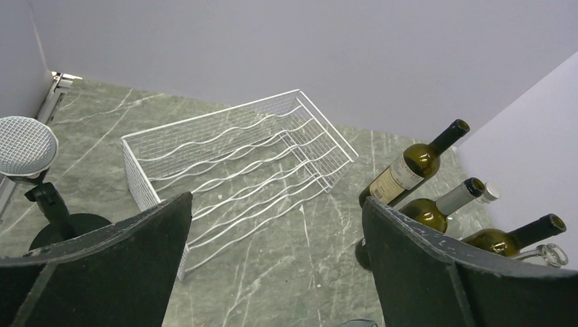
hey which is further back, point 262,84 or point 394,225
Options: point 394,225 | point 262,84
point 262,84

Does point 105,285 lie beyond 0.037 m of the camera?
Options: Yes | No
Yes

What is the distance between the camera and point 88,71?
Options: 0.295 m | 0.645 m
0.645 m

